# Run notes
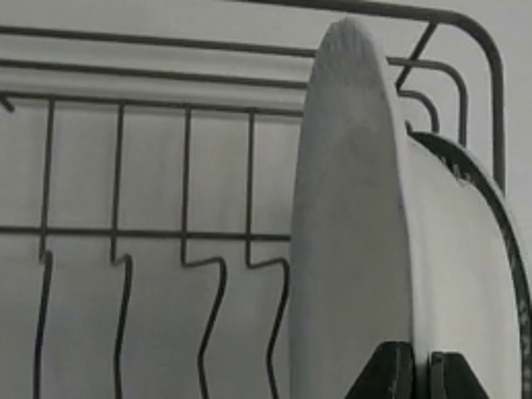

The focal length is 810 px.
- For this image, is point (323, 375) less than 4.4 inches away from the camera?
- No
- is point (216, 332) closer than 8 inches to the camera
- No
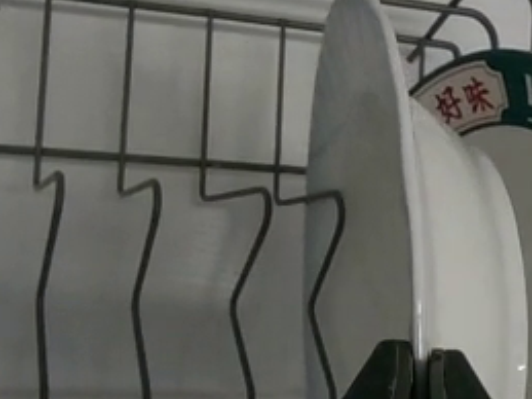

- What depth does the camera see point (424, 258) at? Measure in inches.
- It's roughly 5.8 inches from the lens.
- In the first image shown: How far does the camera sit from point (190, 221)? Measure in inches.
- About 16.1 inches from the camera.
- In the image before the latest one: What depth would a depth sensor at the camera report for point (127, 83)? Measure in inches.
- Roughly 16.5 inches.
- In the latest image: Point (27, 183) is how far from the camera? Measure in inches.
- 13.7 inches, roughly.
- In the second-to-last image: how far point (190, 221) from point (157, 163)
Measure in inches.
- That's roughly 1.3 inches.
